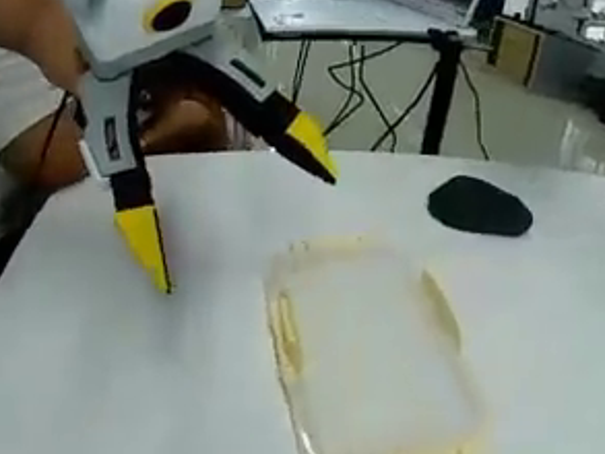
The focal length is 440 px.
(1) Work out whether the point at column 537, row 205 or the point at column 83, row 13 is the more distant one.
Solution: the point at column 537, row 205
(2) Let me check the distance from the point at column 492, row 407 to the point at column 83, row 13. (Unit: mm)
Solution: about 322 millimetres
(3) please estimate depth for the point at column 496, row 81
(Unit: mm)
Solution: about 3750 millimetres
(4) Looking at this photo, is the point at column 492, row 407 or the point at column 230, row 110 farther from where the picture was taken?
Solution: the point at column 230, row 110
